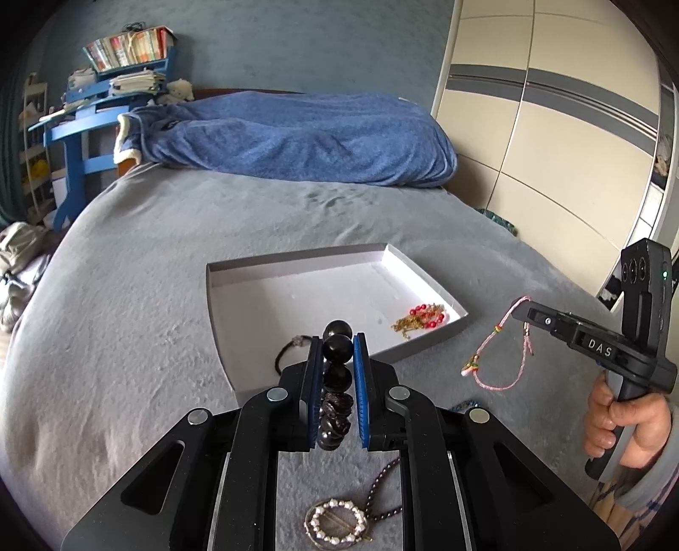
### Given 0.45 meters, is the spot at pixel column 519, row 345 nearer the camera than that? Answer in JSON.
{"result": true}

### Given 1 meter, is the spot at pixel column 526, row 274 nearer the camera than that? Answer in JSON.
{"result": true}

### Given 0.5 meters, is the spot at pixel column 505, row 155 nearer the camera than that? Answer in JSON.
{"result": false}

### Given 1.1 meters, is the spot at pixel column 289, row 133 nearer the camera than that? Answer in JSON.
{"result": true}

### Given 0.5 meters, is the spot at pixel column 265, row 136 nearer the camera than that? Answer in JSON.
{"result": false}

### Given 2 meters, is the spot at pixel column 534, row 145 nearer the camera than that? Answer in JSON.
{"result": true}

